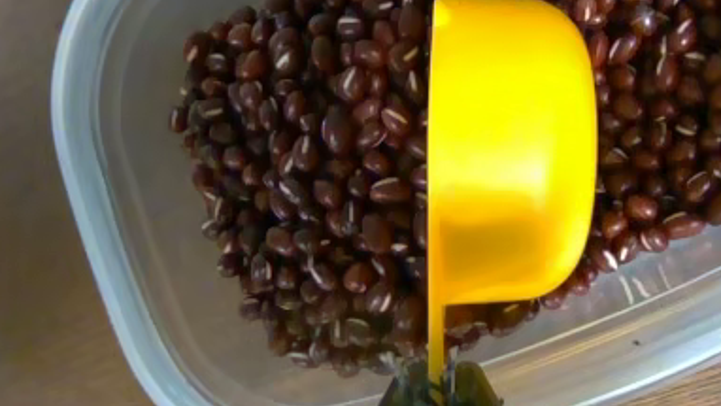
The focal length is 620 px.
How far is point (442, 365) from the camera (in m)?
0.085
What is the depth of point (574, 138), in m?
0.096
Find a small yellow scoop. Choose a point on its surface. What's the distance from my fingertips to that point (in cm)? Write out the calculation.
Where the fingertips would meet: at (448, 392), depth ≈ 9.5 cm
Small yellow scoop: at (512, 159), depth ≈ 9.4 cm
Ahead = object depth - fingertip depth = 9.4 - 9.5 = -0.1 cm
Right of the fingertips ≈ 1.0 cm
Down from the fingertips ≈ -3.6 cm
Distance = sqrt(ahead^2 + right^2 + down^2) = sqrt((-0.1)^2 + 1.0^2 + (-3.6)^2) = 3.7 cm
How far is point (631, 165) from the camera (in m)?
0.131
